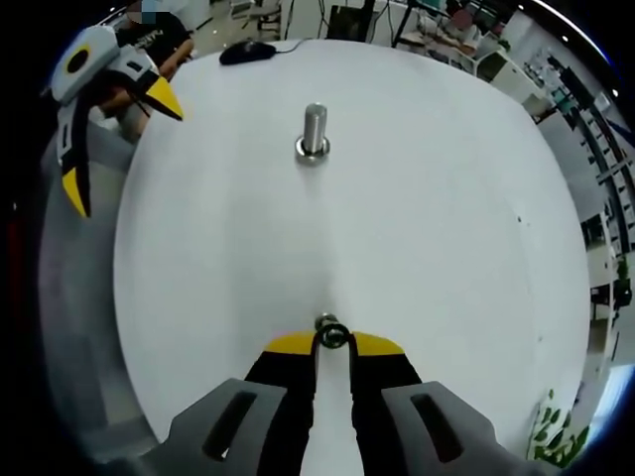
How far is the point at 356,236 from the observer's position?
0.635 ft

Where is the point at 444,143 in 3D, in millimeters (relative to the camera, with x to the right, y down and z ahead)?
(173, -144, 246)

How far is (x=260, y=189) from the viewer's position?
0.642ft

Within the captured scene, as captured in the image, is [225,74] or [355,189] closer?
[355,189]

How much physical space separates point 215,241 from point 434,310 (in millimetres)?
222

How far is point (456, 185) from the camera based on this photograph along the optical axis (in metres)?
0.23

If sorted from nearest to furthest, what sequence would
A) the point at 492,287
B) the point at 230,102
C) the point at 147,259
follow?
the point at 147,259 < the point at 492,287 < the point at 230,102

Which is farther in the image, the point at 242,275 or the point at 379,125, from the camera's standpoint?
the point at 379,125

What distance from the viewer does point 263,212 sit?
0.19 m

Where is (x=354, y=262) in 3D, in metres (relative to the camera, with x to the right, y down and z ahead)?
(0.026, 0.018, 0.187)

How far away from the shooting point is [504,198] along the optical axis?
0.782ft

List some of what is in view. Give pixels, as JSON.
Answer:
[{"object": "small ring-shaped washer", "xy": [332, 332]}]

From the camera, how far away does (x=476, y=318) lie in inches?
7.30

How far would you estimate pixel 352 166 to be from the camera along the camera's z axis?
213 mm

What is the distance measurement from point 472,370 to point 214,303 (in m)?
0.29

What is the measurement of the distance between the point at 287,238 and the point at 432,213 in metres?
0.16

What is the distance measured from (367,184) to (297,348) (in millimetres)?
174

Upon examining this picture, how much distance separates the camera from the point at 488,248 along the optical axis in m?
0.21
